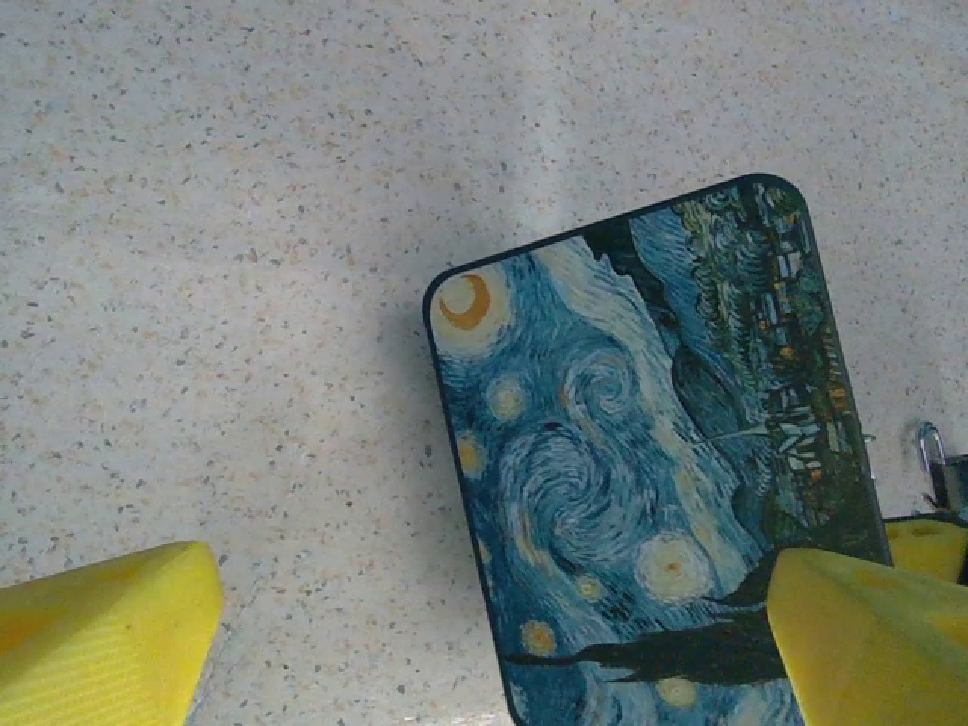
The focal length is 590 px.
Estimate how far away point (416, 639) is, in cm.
26.2
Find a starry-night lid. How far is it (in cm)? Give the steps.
Location: (651, 412)
Endpoints: (469, 519), (859, 429)
Span in pixels = √((859 − 469)² + (519 − 429)²) = 400 px
Physical span ≈ 13.3 cm
Distance = focal length × physical span ÷ span in pixels = 590 × 13.3 ÷ 400 = 19.6 cm
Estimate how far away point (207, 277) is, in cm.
24.1
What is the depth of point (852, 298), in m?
0.36
